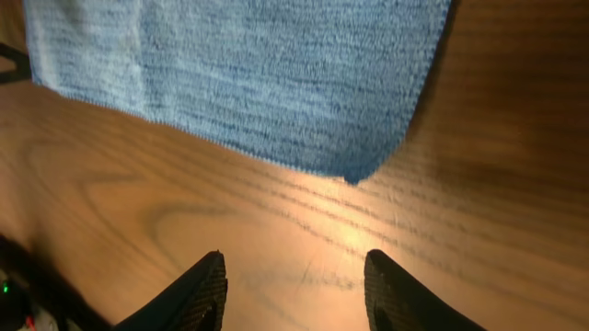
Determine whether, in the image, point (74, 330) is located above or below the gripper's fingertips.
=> below
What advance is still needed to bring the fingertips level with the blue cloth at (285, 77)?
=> about 66 mm
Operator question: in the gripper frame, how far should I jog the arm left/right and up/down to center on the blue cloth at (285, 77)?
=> 3 mm to the left; 51 mm up
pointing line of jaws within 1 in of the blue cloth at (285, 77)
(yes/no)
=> no
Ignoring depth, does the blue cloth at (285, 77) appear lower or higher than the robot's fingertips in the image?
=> higher
